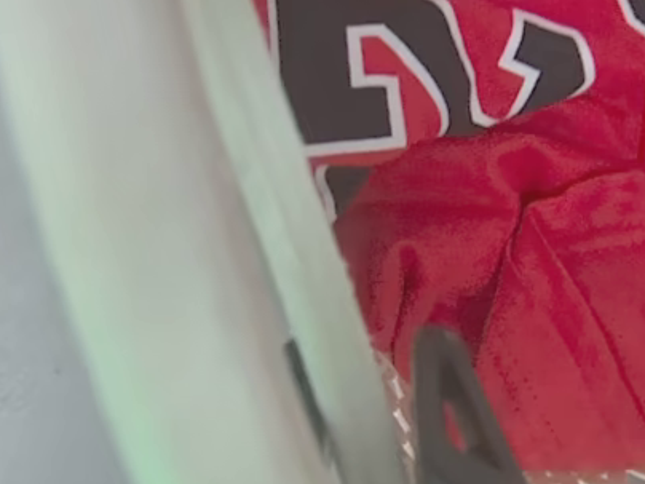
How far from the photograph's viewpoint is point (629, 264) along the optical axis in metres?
0.20

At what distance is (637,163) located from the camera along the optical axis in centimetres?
21.4

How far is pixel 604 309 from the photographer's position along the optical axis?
0.672ft

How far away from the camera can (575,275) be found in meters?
0.20

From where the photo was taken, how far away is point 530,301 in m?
0.20

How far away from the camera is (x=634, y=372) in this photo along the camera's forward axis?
0.21 metres

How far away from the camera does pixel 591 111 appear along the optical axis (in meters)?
0.21

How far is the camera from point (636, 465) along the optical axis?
0.721 ft
